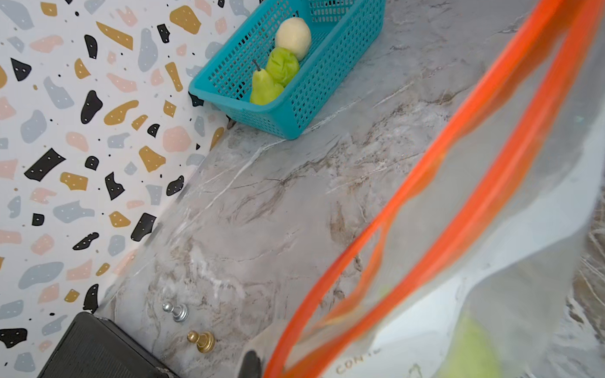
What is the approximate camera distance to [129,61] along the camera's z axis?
0.467m

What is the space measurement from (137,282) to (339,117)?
0.436 m

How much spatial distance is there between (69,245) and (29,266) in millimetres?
57

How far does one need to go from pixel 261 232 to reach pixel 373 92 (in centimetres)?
28.8

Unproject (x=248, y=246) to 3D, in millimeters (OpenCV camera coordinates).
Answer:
(-83, 82, 424)

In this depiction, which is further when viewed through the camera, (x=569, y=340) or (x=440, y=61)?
(x=440, y=61)

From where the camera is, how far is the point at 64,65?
39.6 cm

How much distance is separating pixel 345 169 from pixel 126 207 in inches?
15.64

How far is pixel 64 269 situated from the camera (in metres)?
0.431

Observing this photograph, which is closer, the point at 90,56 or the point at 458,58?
the point at 90,56

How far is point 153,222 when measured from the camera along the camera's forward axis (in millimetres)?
548

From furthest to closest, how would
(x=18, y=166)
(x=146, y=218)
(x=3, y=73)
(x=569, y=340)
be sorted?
1. (x=146, y=218)
2. (x=18, y=166)
3. (x=3, y=73)
4. (x=569, y=340)

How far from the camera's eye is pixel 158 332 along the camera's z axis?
393 millimetres

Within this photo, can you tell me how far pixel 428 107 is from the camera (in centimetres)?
45.4

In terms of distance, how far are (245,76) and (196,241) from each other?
35.8 centimetres

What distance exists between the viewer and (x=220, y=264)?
42.3 centimetres

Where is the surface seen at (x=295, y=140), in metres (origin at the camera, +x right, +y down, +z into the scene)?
(-0.017, -0.078, 0.516)

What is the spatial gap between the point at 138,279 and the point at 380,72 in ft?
1.772

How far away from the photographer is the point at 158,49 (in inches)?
19.79

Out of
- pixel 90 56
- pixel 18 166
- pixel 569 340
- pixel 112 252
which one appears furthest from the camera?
pixel 112 252

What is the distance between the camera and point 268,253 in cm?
40.6

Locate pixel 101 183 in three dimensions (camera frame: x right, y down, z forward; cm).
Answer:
(-34.8, -0.8, 46.1)

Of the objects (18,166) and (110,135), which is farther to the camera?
(110,135)
